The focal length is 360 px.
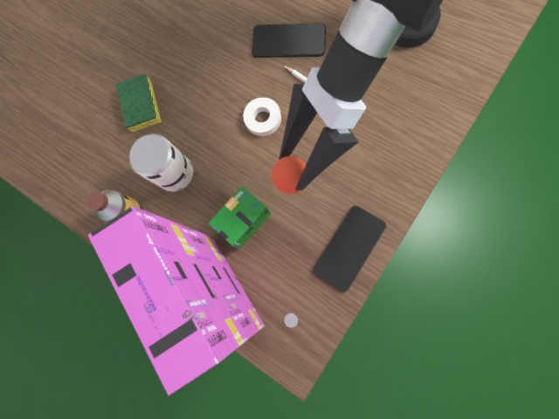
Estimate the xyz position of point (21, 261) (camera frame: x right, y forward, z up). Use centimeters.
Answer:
(-115.9, 161.8, -23.3)

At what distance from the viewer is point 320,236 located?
0.64 m

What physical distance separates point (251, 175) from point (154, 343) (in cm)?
38.4

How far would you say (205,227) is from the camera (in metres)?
0.67

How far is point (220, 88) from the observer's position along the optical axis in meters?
0.72

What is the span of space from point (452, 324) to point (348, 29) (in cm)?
131.4

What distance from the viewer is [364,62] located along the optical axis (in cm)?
37.7

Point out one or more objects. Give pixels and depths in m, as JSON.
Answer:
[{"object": "phone", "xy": [349, 248], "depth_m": 0.621}, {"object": "bottle", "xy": [110, 203], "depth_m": 0.595}]

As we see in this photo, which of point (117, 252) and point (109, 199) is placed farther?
point (109, 199)

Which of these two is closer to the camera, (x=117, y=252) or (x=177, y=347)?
(x=177, y=347)

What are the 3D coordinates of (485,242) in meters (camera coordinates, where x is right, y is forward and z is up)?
(0.805, 1.411, -0.128)

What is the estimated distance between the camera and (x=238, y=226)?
0.60m

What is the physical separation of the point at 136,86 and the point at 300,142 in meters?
0.34

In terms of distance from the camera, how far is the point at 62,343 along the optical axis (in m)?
1.52

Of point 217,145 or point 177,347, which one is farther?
point 217,145

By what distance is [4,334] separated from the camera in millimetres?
1561

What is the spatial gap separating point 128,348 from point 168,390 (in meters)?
1.32

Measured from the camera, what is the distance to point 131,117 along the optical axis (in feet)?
2.29
